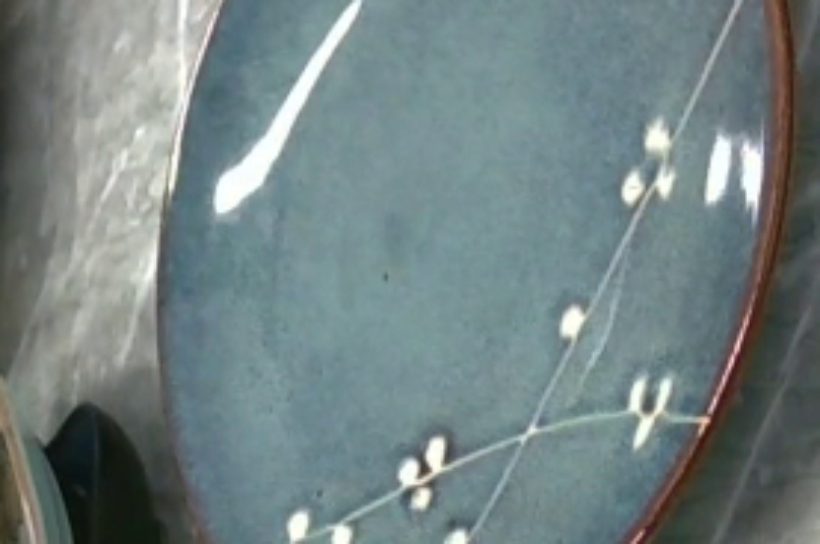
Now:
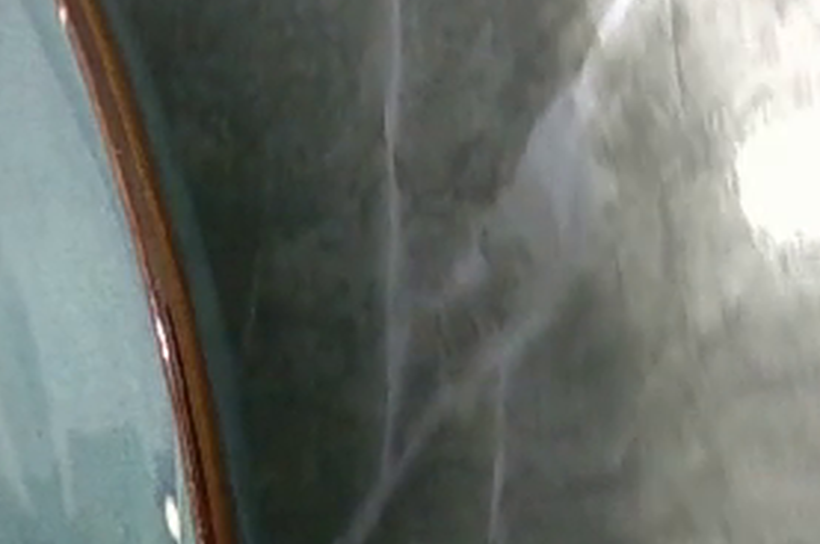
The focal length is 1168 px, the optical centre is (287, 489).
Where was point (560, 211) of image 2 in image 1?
out of view
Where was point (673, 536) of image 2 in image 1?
out of view
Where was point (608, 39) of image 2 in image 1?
out of view
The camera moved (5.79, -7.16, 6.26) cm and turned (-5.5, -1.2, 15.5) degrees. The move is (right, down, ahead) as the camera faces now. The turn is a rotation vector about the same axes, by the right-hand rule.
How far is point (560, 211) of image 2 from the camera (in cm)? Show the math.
In image 1: out of view, so can't triangulate
Estimated depth ≈ 12.1 cm
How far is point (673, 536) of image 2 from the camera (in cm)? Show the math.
In image 1: out of view, so can't triangulate
Estimated depth ≈ 12.0 cm
